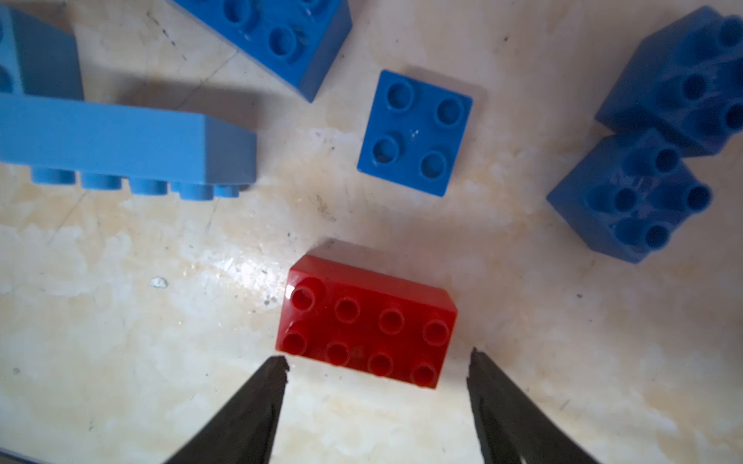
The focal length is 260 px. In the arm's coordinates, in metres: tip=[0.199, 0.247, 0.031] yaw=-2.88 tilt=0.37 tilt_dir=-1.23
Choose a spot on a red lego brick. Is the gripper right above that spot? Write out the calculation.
Red lego brick: at (367, 321)
Where the gripper would land: (374, 377)
Error right in the picture ≈ -0.002 m
Error up in the picture ≈ 0.019 m
Picture right, in the arm's axes = (cos(yaw), sin(yaw)) = (cos(-2.88), sin(-2.88)) = (-0.966, -0.259)
Picture up, in the arm's axes = (-sin(yaw), cos(yaw)) = (0.259, -0.966)
Move = error right × picture right + error up × picture up = -0.002 × (-0.966, -0.259) + 0.019 × (0.259, -0.966) = (0.007, -0.018) m
Target = tip + move = (0.199, 0.247) + (0.007, -0.018) = (0.206, 0.229) m
Length of the move = √(0.007² + (-0.018)²) = 0.019 m
Lined up (within 0.02 m)? 0.019 < 0.02, so yes
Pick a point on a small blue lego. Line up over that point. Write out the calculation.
Small blue lego: at (419, 116)
Where the gripper would land: (374, 377)
Error right in the picture ≈ 0.015 m
Error up in the picture ≈ 0.085 m
Picture right, in the arm's axes = (cos(yaw), sin(yaw)) = (cos(-2.88), sin(-2.88)) = (-0.966, -0.259)
Picture up, in the arm's axes = (-sin(yaw), cos(yaw)) = (0.259, -0.966)
Move = error right × picture right + error up × picture up = 0.015 × (-0.966, -0.259) + 0.085 × (0.259, -0.966) = (0.008, -0.086) m
Target = tip + move = (0.199, 0.247) + (0.008, -0.086) = (0.207, 0.161) m
Length of the move = √(0.008² + (-0.086)²) = 0.086 m
Lined up to begin with (within 0.02 m)? 0.086 ≥ 0.02, so no
